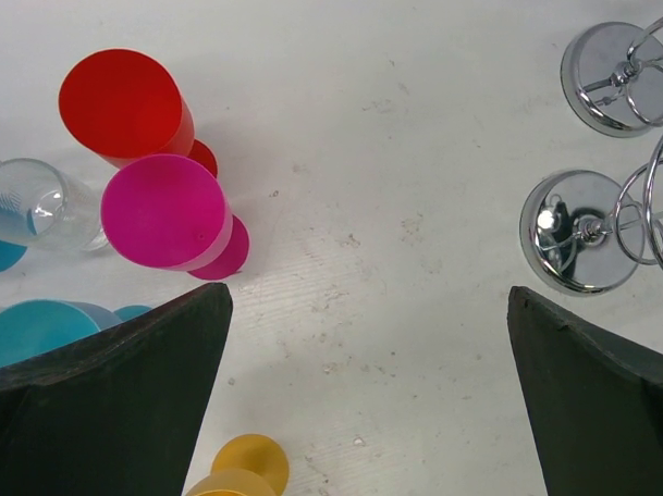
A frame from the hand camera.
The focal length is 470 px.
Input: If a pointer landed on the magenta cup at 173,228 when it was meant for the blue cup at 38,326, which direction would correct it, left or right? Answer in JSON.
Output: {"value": "left"}
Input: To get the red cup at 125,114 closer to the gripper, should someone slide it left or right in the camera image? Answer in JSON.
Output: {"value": "right"}
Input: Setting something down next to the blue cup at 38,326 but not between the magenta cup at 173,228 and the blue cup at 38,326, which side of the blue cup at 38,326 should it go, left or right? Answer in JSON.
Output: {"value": "left"}
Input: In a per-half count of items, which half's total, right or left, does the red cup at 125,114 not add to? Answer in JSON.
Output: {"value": "right"}
